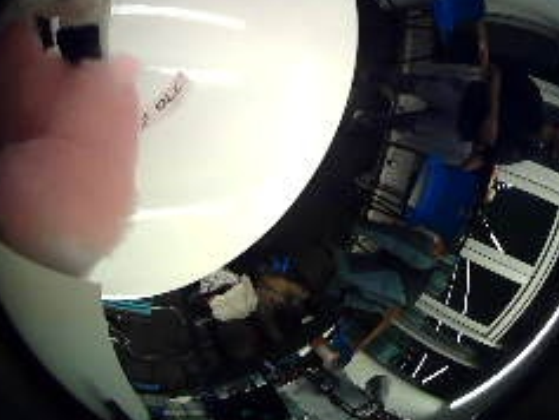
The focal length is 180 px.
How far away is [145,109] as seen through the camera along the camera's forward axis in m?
0.166

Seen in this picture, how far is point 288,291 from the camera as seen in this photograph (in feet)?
3.719

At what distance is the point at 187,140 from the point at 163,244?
0.182 m

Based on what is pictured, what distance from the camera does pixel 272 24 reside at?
0.167m

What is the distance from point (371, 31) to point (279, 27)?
179.9 cm

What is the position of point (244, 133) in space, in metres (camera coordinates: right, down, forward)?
(-0.056, -0.114, 0.248)

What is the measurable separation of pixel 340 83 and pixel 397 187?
238.1 centimetres

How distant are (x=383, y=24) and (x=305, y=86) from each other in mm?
2098

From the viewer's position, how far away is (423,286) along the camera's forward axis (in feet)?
3.050

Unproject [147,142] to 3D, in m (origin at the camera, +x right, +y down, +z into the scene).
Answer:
(-0.178, -0.076, 0.189)

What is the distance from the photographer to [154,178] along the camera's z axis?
0.218 metres

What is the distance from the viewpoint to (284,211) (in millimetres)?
374

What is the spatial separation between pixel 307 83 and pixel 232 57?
14.2cm

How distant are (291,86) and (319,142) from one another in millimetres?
131

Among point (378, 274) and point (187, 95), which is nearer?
point (187, 95)

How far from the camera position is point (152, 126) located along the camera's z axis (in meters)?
0.182

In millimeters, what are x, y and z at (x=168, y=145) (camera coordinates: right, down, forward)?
(-153, -78, 205)

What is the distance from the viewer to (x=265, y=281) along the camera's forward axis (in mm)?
1127

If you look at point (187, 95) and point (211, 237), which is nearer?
point (187, 95)

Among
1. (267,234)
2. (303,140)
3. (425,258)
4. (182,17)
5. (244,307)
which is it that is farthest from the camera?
(267,234)

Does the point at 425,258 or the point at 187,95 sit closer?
the point at 187,95

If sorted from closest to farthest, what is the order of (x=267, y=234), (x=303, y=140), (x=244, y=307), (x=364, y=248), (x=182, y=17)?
(x=182, y=17), (x=303, y=140), (x=244, y=307), (x=267, y=234), (x=364, y=248)

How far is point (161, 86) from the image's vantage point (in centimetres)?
15.9
